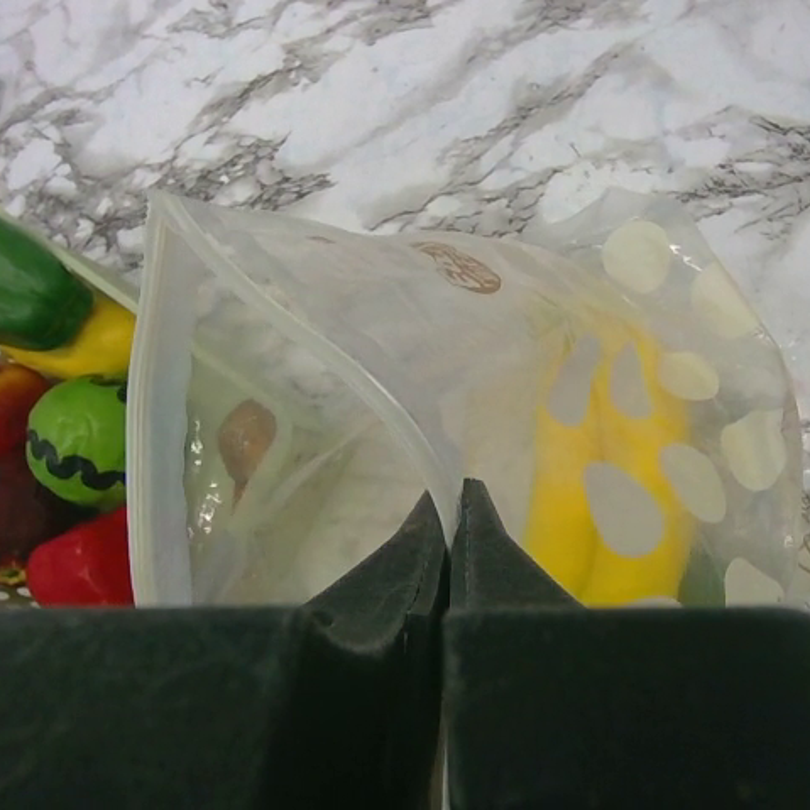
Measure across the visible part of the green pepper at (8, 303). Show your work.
Actual size: about 6.4 cm
Opposite edges: (1, 343), (21, 233)
Size in pixels = sqrt((21 - 1)^2 + (343 - 233)^2) = 112 px
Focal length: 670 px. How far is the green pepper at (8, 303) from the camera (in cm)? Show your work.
Distance = focal length * actual size / size in pixels = 670 * 6.4 / 112 = 38.3 cm
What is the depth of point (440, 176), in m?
0.41
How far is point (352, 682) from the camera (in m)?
0.04
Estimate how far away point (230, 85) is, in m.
0.48
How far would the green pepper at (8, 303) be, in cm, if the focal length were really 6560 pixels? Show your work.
Distance = focal length * actual size / size in pixels = 6560 * 6.4 / 112 = 374.9 cm
